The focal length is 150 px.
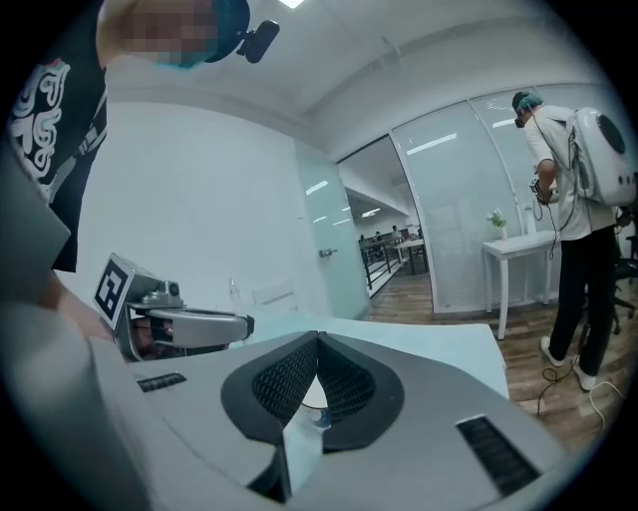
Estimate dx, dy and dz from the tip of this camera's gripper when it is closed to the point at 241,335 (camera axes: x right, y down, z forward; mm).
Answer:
(-71, 27, 25)

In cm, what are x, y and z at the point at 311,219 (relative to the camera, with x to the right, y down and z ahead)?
(-8.6, -38.5, 154.3)

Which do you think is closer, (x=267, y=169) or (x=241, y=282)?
(x=241, y=282)

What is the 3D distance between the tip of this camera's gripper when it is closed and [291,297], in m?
1.184

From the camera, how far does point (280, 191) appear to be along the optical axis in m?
1.325

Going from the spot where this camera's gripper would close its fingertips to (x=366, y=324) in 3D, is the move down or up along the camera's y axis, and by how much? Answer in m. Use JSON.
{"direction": "down", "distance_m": 0.152}

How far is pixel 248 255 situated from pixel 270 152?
1.071 metres

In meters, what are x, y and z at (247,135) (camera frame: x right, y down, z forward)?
(-0.695, -1.166, 1.143)

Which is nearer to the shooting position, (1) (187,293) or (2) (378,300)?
(1) (187,293)

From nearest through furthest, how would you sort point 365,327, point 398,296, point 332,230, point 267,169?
point 365,327
point 267,169
point 332,230
point 398,296

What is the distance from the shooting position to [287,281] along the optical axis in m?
1.229

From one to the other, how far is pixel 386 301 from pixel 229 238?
90.59 inches

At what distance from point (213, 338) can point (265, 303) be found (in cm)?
103.5

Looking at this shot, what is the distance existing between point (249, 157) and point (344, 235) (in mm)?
1363

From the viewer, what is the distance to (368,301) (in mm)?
2041

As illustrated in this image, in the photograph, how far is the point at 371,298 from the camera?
2.543 m

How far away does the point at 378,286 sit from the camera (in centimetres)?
287.8

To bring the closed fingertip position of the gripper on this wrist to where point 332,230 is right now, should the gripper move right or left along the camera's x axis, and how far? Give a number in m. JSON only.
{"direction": "right", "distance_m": 0.157}

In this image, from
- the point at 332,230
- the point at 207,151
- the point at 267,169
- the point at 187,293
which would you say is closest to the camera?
the point at 187,293

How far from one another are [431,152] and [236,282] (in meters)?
2.262

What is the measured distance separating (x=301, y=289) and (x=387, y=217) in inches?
124.93

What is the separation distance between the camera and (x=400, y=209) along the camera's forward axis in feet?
10.443

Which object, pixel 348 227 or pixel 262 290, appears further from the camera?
pixel 348 227

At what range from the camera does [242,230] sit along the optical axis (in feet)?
3.394

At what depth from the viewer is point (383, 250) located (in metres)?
3.606

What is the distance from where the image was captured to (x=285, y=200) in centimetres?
135.4

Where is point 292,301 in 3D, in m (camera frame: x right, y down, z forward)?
(-0.229, 0.388, 1.230)
